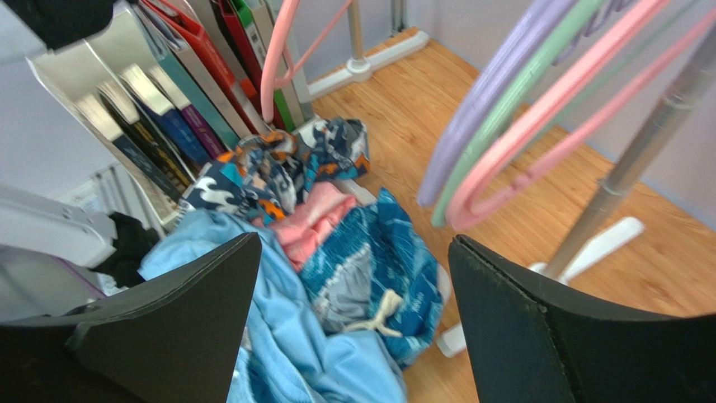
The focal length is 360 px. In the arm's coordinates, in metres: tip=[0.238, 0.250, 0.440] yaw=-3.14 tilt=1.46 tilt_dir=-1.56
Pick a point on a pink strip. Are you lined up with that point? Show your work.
Pink strip: pixel (627, 27)
Going straight down, the gripper lands at: (373, 355)
Offset right in the image ≈ 0.153 m
Offset up in the image ≈ 0.122 m
Image right, in the arm's axes = (cos(yaw), sin(yaw)) = (cos(-3.14), sin(-3.14)) = (-1.000, -0.002)
Image up, in the arm's axes = (-sin(yaw), cos(yaw)) = (0.002, -1.000)
Move = offset right × image right + offset up × image up = 0.153 × (-1.000, -0.002) + 0.122 × (0.002, -1.000) = (-0.153, -0.122) m
New position = tip + move = (0.238, 0.250) + (-0.153, -0.122) = (0.085, 0.128) m
Distance to move = √((-0.153)² + (-0.122)²) = 0.196 m
Lined up (within 0.02 m)? 0.196 ≥ 0.02, so no
